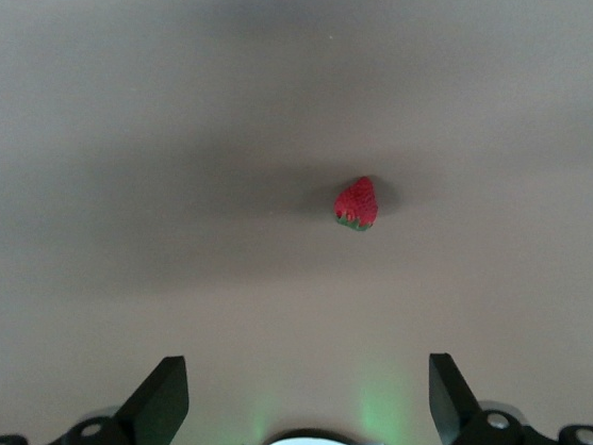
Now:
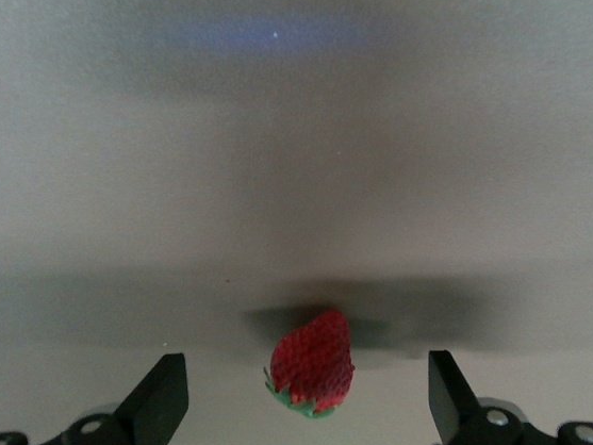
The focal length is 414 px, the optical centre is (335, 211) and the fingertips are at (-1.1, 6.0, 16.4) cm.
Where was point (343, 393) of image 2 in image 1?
[374, 216]
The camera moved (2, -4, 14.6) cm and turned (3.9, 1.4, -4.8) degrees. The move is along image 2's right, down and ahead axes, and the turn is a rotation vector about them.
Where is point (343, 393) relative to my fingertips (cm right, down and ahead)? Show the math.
Match in image 1: (374, 216)
Lens distortion: small
With the camera's turn undone = (374, 216) rotated by (-3.9, -1.4, 4.8) degrees = (362, 247)
Shift in y = 247 − 393 = -146 px
Pixels from centre = 247 − 211 = 36 px
Depth = (focal length × move down − pixels from centre × move ahead) ÷ shift = (414 × (-4) − 36 × 14.6) ÷ (-146) = (-1656 − 525.6) ÷ (-146) = -2181.6 ÷ (-146) = 14.9 cm
Right of the camera = (x − centre x) × depth ÷ focal length = (343 − 335) × 14.9 ÷ 414 = 0.3 cm
Down from the camera = (y − centre y) × depth ÷ focal length = (393 − 211) × 14.9 ÷ 414 = 6.6 cm
From the fingertips = (right, down, depth) − fingertips = (0.3, 6.6, 14.9) − (-1.1, 6.0, 16.4) = (1.4, 0.6, -1.5) cm
If I closed now, would that point be between the fingertips? yes
